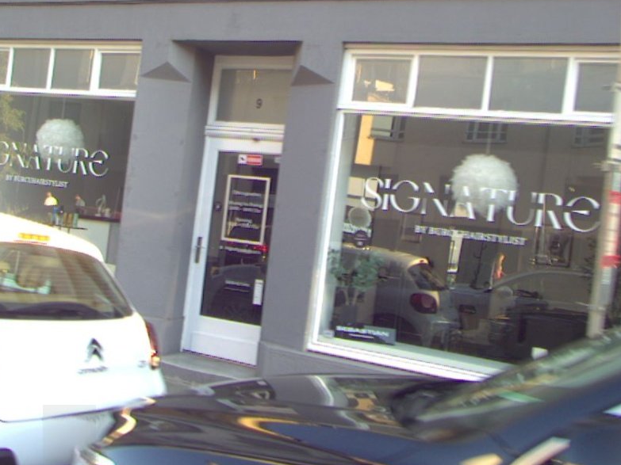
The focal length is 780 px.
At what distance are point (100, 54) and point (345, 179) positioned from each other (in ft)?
9.19

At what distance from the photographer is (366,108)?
659 cm

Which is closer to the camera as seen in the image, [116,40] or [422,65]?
[422,65]

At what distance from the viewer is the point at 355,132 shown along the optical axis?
23.6 feet

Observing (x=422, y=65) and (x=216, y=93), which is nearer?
(x=422, y=65)

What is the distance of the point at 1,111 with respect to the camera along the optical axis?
359 inches

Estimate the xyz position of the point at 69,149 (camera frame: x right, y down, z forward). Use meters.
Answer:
(-2.55, -0.85, 8.03)

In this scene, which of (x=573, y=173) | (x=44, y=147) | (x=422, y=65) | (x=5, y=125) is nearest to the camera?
(x=422, y=65)

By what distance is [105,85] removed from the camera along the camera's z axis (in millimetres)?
7761

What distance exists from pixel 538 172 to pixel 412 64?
5.19 meters

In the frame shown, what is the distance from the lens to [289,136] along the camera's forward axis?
22.7ft

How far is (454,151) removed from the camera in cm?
1167

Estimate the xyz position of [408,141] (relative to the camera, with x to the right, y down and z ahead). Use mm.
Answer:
(1371, -1263, 11516)

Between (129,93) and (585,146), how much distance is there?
5.76 metres

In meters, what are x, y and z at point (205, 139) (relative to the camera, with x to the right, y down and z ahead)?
(-1.04, -0.89, 7.63)

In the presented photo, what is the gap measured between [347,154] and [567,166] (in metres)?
5.10

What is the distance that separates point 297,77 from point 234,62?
1.05 m

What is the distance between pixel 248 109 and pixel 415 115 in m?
1.84

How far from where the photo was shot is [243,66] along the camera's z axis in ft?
24.9

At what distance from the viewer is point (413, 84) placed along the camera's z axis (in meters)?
6.49

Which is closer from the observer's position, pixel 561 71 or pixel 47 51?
pixel 561 71

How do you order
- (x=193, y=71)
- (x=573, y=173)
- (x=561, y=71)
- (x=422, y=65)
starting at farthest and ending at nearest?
(x=573, y=173)
(x=193, y=71)
(x=422, y=65)
(x=561, y=71)

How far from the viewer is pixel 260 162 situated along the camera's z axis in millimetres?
7531
